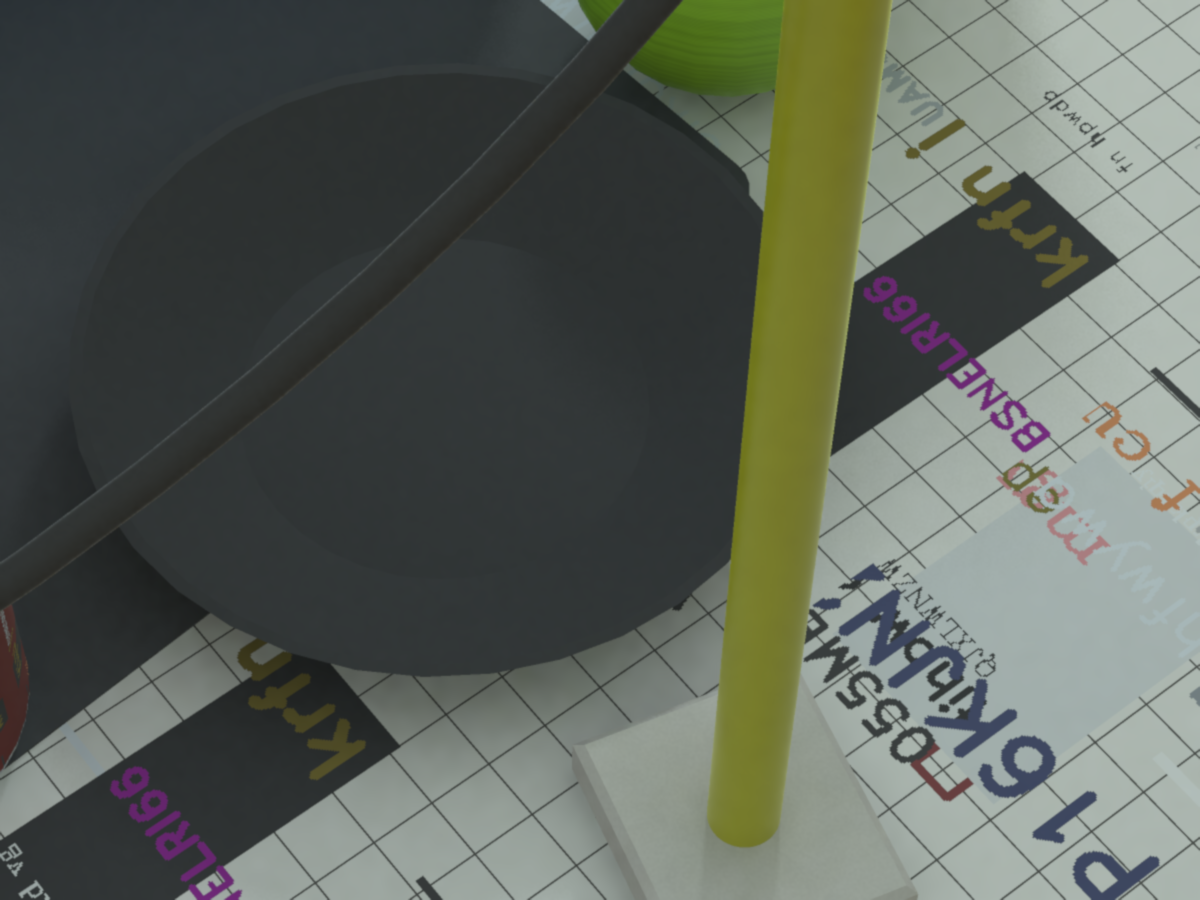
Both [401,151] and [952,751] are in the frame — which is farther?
[401,151]

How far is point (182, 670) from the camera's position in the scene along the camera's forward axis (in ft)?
2.39

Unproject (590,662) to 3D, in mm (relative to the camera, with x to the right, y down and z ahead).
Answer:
(-2, 47, 733)

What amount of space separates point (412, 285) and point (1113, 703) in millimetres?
191

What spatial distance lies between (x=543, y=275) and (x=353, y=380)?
0.05 m

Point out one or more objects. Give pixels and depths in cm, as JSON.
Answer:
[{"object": "plate", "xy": [462, 405], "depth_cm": 76.4}]

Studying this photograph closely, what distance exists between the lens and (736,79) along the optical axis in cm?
78.7

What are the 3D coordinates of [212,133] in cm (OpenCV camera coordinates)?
(-9.1, -7.4, 77.9)

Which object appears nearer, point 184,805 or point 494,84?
point 184,805

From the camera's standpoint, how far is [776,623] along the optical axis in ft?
2.01

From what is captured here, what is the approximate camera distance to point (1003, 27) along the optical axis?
0.83 meters

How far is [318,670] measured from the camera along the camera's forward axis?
2.396 ft

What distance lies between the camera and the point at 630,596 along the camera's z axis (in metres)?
0.72

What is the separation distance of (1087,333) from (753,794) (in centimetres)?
17.0

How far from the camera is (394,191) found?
2.592ft

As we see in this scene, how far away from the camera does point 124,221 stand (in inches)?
30.11

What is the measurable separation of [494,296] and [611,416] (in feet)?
0.14
